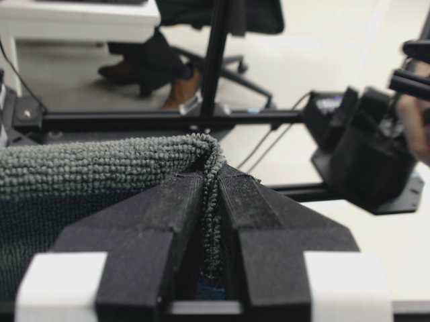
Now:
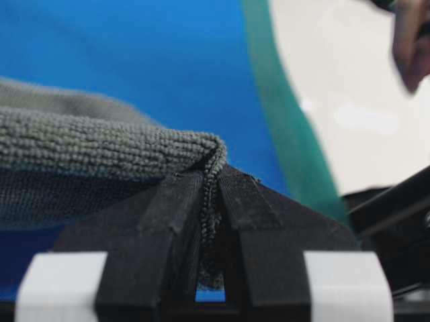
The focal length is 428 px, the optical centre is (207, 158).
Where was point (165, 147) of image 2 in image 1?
moved
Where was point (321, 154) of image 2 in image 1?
out of view
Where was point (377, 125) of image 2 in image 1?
out of view
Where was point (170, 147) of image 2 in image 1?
moved
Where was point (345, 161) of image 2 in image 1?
out of view
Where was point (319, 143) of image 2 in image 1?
out of view
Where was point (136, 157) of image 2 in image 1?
moved
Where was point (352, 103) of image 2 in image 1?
out of view
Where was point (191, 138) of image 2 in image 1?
moved
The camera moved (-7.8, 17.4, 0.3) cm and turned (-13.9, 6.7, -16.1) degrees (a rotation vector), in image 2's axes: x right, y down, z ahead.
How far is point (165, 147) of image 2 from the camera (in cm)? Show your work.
In image 1: it moved, so can't triangulate
Depth by eye ≈ 15.4 cm
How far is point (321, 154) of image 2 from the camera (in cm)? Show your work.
In image 1: out of view, so can't triangulate
Depth by eye ≈ 38.9 cm
